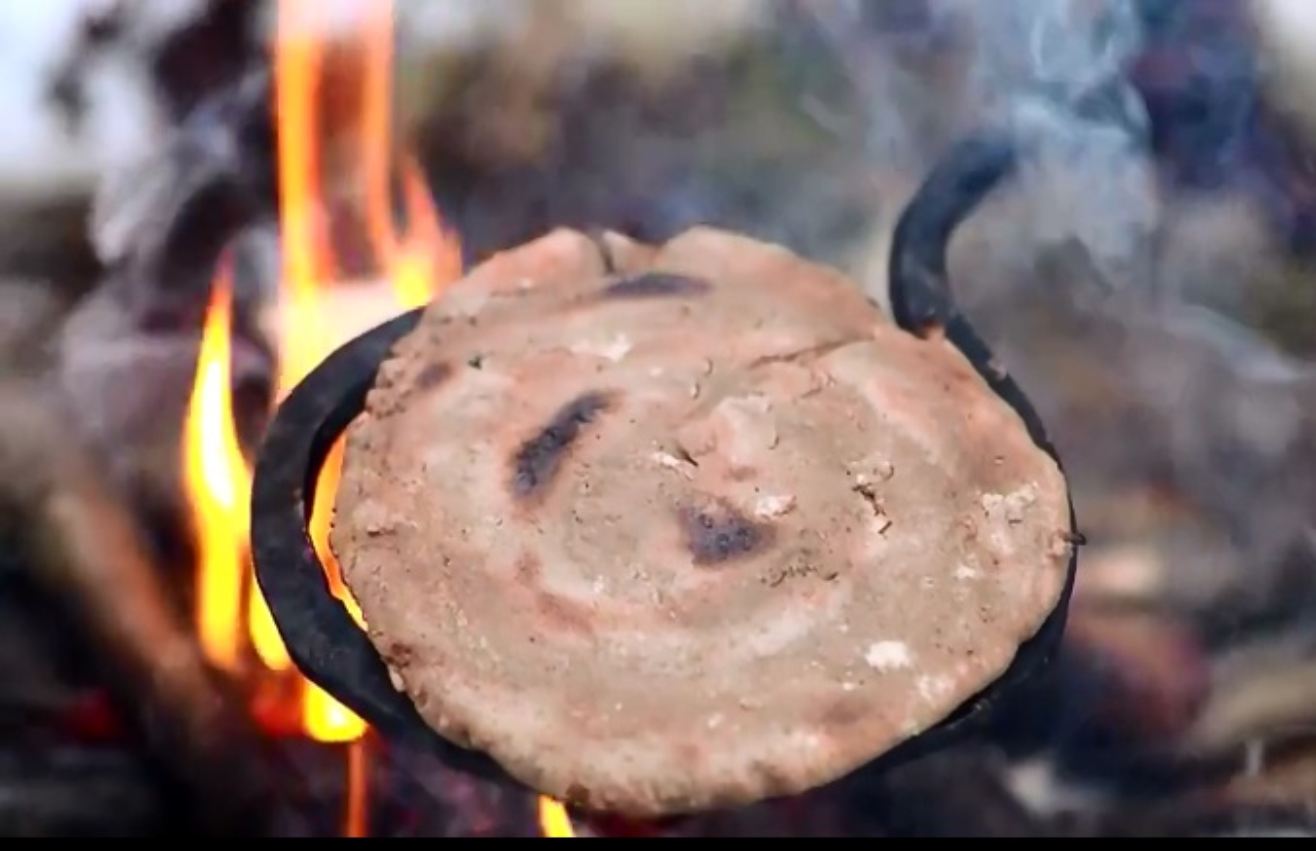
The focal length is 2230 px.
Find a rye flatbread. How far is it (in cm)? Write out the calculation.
Position in the image: (690, 520)
Endpoints: (339, 491), (1063, 561)
Apparent span = sqrt((1063 - 339)**2 + (561 - 491)**2) = 727 px
Real span ~ 17.5 cm
Distance = focal length * real span / apparent span = 2230 * 17.5 / 727 = 53.7 cm
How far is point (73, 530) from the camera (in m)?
0.61
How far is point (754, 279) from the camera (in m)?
0.61
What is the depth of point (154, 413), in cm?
64.1
